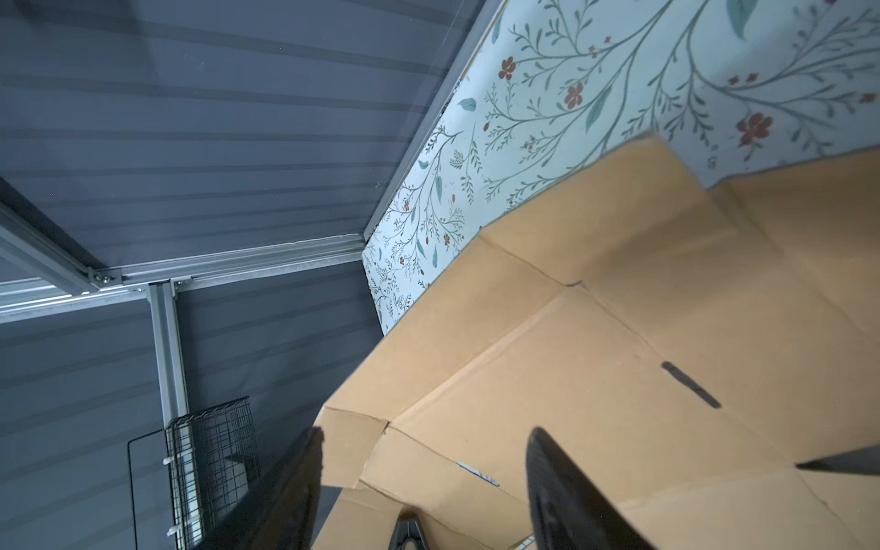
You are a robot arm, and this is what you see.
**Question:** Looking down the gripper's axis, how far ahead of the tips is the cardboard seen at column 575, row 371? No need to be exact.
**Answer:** Along where the gripper points, the separation between its tips and the cardboard seen at column 575, row 371 is 2 in.

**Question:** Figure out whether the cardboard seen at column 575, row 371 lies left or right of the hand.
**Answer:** Horizontally, the cardboard seen at column 575, row 371 is offset from the gripper to the right.

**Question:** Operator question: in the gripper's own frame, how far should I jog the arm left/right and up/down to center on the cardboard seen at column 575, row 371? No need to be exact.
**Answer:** In the gripper frame, pointing the fingers straight at the cardboard seen at column 575, row 371 calls for a shift of 3 in to the right and 1 in down.

